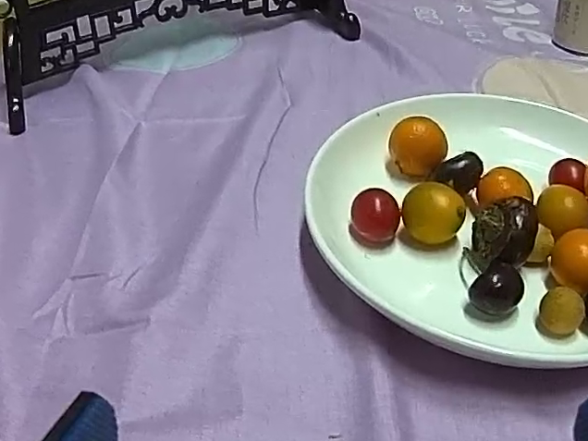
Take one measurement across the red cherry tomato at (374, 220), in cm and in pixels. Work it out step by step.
Actual size ≈ 3.4 cm
Opposite edges: (372, 247), (378, 189)
Size in the image = √((378 − 372)² + (247 − 189)²) = 58 px
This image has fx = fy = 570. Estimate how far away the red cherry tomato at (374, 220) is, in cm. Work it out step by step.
Distance from the camera = focal length × actual size / size in the image = 570 × 3.4 / 58 = 33.4 cm
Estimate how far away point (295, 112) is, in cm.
47.1
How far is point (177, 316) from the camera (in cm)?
29.8
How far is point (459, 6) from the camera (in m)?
0.699
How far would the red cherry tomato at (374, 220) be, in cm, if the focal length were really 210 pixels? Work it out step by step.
Distance from the camera = focal length × actual size / size in the image = 210 × 3.4 / 58 = 12.3 cm
